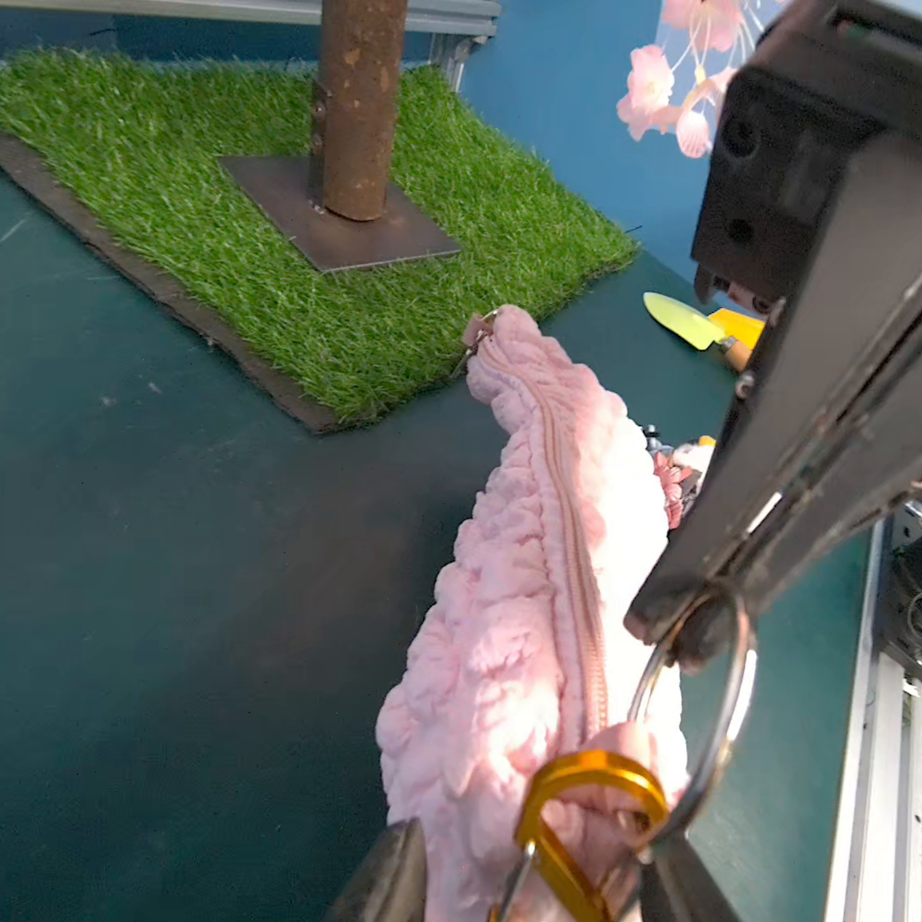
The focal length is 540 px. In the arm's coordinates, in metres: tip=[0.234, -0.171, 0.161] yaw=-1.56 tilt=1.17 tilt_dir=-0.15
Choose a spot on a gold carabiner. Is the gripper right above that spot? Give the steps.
Gold carabiner: at (593, 768)
Where the gripper would land: (527, 821)
Gap right in the picture ≈ 0.008 m
Gap up in the picture ≈ 0.006 m
Picture right, in the arm's axes = (cos(yaw), sin(yaw)) = (cos(-1.56), sin(-1.56)) = (0.011, -1.000)
Picture up, in the arm's axes = (-sin(yaw), cos(yaw)) = (1.000, 0.011)
Move = gap right × picture right + gap up × picture up = 0.008 × (0.011, -1.000) + 0.006 × (1.000, 0.011) = (0.006, -0.008) m
Target = tip + move = (0.234, -0.171) + (0.006, -0.008) = (0.240, -0.179) m
Length of the move = √(0.006² + (-0.008)²) = 0.010 m
Lined up (within 0.02 m)? 0.010 < 0.02, so yes
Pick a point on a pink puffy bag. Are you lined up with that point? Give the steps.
Pink puffy bag: at (556, 554)
Where the gripper would land: (527, 821)
Gap right in the picture ≈ 0.015 m
Gap up in the picture ≈ 0.070 m
Picture right, in the arm's axes = (cos(yaw), sin(yaw)) = (cos(-1.56), sin(-1.56)) = (0.011, -1.000)
Picture up, in the arm's axes = (-sin(yaw), cos(yaw)) = (1.000, 0.011)
Move = gap right × picture right + gap up × picture up = 0.015 × (0.011, -1.000) + 0.070 × (1.000, 0.011) = (0.070, -0.014) m
Target = tip + move = (0.234, -0.171) + (0.070, -0.014) = (0.304, -0.185) m
Length of the move = √(0.070² + (-0.014)²) = 0.071 m
Lined up (within 0.02 m)? 0.071 ≥ 0.02, so no
